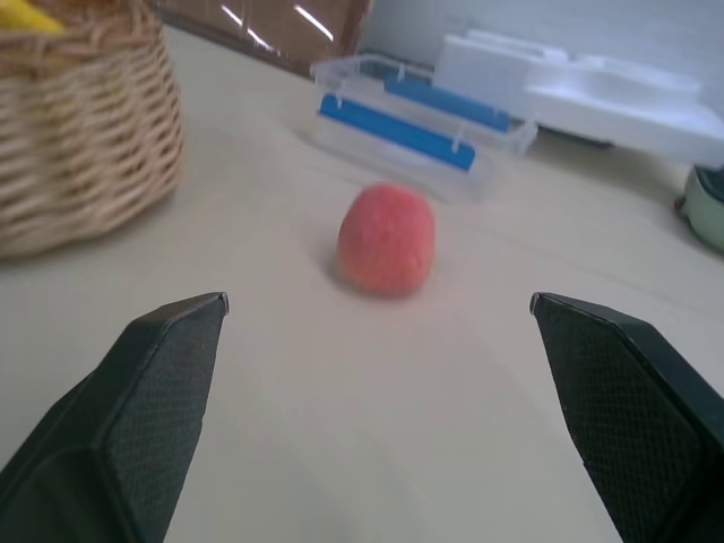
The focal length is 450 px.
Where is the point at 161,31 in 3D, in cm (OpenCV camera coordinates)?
(-10.5, -12.9, 23.8)

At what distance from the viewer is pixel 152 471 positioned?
2.57 inches

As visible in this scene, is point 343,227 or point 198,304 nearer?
point 198,304

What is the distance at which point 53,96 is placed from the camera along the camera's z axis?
0.183 meters

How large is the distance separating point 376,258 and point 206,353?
154 mm

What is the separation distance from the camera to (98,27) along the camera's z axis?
7.85 inches

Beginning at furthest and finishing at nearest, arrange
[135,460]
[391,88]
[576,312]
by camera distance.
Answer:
1. [391,88]
2. [576,312]
3. [135,460]

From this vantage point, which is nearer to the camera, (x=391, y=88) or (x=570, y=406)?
(x=570, y=406)

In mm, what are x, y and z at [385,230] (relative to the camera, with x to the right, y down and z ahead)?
(15, -21, 233)

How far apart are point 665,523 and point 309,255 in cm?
22.8

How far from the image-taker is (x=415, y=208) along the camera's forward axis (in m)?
0.242

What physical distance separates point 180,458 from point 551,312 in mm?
78

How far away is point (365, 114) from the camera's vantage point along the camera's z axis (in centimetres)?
35.6

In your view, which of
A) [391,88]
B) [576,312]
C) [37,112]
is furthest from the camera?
[391,88]

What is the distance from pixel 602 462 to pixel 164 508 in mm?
72

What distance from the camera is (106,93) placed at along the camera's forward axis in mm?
203

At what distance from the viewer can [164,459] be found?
0.069m

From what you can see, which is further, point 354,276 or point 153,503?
point 354,276

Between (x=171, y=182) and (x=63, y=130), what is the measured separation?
0.073m

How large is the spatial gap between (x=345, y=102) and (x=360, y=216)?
0.519ft

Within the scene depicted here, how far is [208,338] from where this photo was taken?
0.298 feet

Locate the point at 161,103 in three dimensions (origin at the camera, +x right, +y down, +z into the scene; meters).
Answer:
(-0.106, -0.091, 0.241)

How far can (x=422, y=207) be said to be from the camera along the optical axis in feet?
0.810
